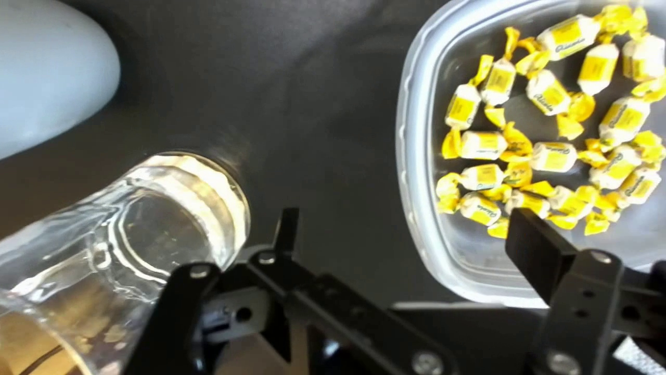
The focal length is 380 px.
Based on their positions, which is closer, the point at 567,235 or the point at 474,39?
the point at 474,39

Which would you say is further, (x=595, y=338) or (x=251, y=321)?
(x=251, y=321)

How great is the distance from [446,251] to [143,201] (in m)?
0.195

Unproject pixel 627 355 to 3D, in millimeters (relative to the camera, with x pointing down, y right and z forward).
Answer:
(120, 209, 274)

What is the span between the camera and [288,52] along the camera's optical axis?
232mm

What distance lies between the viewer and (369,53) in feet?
0.747

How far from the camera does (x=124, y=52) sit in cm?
24.2

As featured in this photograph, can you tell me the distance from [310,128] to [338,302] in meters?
0.172

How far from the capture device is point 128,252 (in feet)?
0.834

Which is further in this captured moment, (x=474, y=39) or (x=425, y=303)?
(x=425, y=303)

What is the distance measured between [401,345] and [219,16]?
0.724 ft

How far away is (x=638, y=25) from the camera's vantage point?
19.3 centimetres

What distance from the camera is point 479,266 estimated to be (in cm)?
22.2

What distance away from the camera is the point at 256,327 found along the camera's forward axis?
11.7 centimetres

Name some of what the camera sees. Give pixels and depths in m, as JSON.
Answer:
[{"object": "bowl", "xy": [414, 146], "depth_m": 0.190}]

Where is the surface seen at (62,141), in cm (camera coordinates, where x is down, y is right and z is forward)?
(-3.3, -19.1, 26.8)

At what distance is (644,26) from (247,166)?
0.237 meters

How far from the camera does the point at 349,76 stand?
0.765 ft
